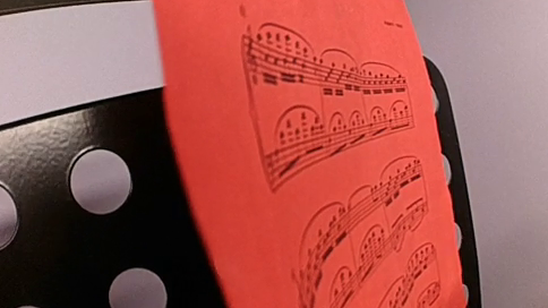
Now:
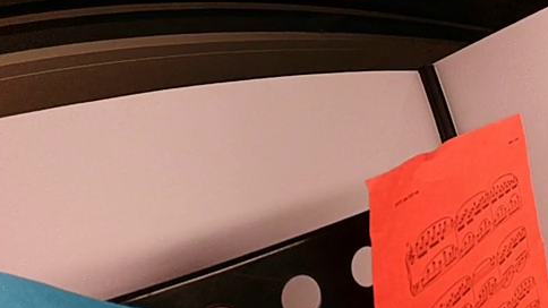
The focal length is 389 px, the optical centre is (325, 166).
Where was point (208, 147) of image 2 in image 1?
[80, 72]
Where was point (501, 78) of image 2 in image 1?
[431, 17]
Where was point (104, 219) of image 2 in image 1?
out of view
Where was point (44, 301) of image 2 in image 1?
moved
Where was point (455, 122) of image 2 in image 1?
hidden
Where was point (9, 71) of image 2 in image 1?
out of view
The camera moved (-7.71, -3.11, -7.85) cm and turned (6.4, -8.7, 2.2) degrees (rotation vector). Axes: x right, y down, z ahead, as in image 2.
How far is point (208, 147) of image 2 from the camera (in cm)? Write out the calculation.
Match in image 1: (80, 72)
Lens distortion: too large to triangulate
Estimated depth ≈ 54.3 cm
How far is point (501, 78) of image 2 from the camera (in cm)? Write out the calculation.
Match in image 1: (431, 17)
Lens distortion: too large to triangulate
Estimated depth ≈ 76.0 cm
